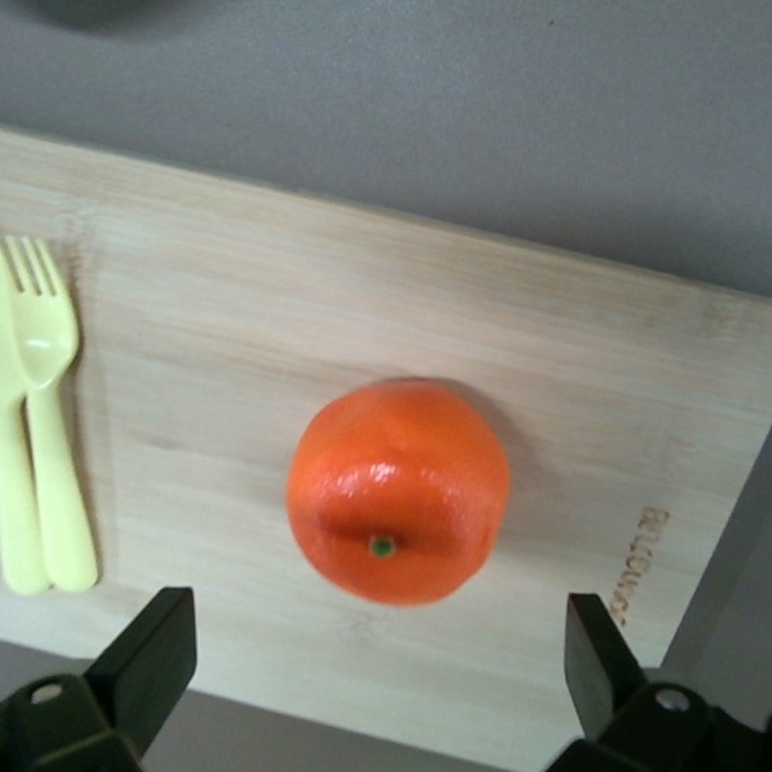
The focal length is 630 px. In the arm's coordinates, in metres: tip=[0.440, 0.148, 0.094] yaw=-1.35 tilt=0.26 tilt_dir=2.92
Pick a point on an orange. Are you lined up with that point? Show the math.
Orange: pixel (397, 486)
Spot straight below the gripper: (400, 553)
Gap right in the picture ≈ 0.000 m
Gap up in the picture ≈ 0.024 m
Picture right, in the arm's axes = (cos(yaw), sin(yaw)) = (cos(-1.35), sin(-1.35)) = (0.219, -0.976)
Picture up, in the arm's axes = (-sin(yaw), cos(yaw)) = (0.976, 0.219)
Move = gap right · picture right + gap up · picture up = 0.000 · (0.219, -0.976) + 0.024 · (0.976, 0.219) = (0.023, 0.005) m
New position = tip + move = (0.440, 0.148) + (0.023, 0.005) = (0.463, 0.153) m
Distance to move = √(0.023² + 0.005²) = 0.024 m
Lined up (within 0.02 m)? 0.024 ≥ 0.02, so no
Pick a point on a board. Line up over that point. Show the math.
Board: pixel (384, 299)
Spot straight below the gripper: (400, 553)
Gap right in the picture ≈ -0.011 m
Gap up in the picture ≈ 0.070 m
Picture right, in the arm's axes = (cos(yaw), sin(yaw)) = (cos(-1.35), sin(-1.35)) = (0.219, -0.976)
Picture up, in the arm's axes = (-sin(yaw), cos(yaw)) = (0.976, 0.219)
Move = gap right · picture right + gap up · picture up = -0.011 · (0.219, -0.976) + 0.070 · (0.976, 0.219) = (0.066, 0.026) m
New position = tip + move = (0.440, 0.148) + (0.066, 0.026) = (0.506, 0.174) m
Distance to move = √(0.066² + 0.026²) = 0.071 m
Lined up already (within 0.02 m)? 0.071 ≥ 0.02, so no
